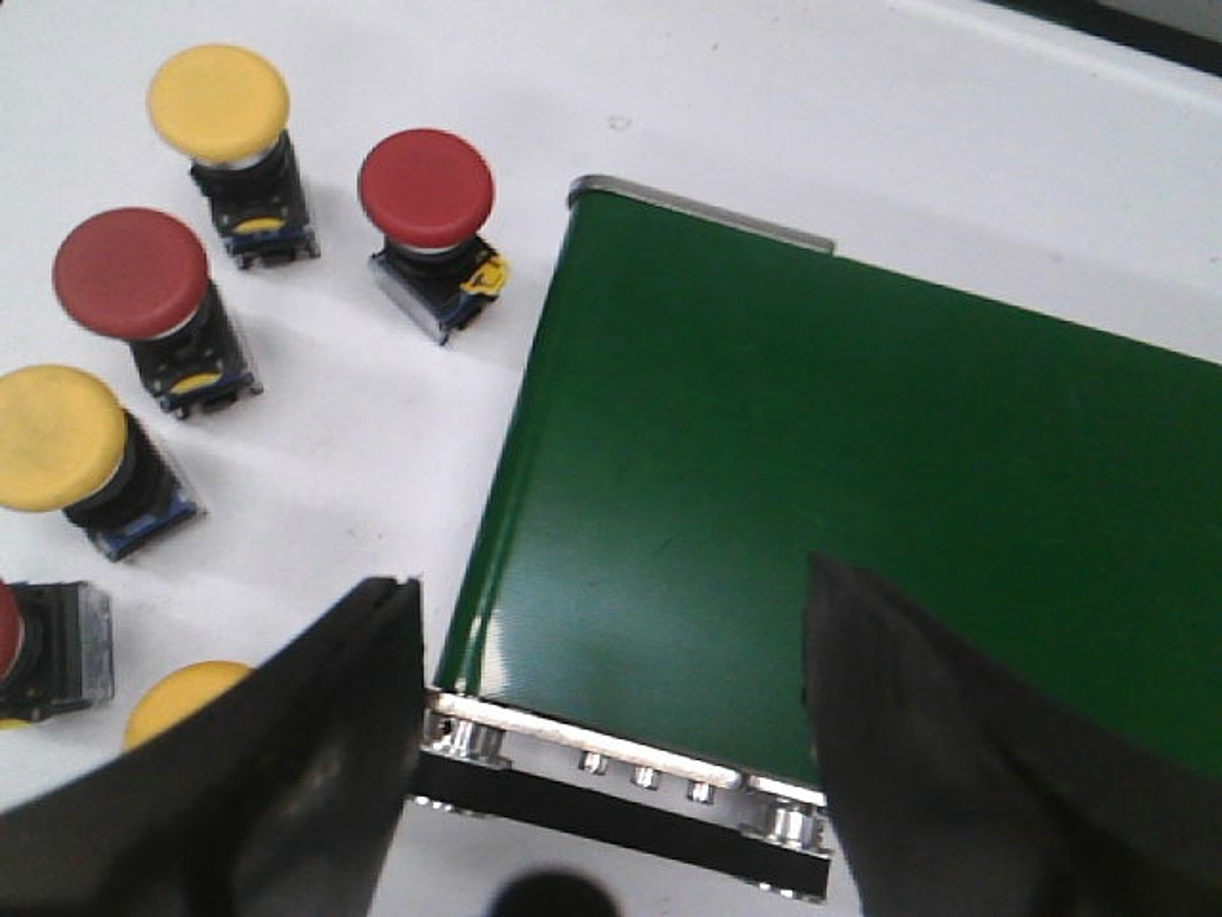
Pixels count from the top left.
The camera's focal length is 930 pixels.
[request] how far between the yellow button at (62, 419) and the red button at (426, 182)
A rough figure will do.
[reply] Around 0.11 meters, point to point.
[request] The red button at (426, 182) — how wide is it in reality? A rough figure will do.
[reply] Around 0.04 meters across.
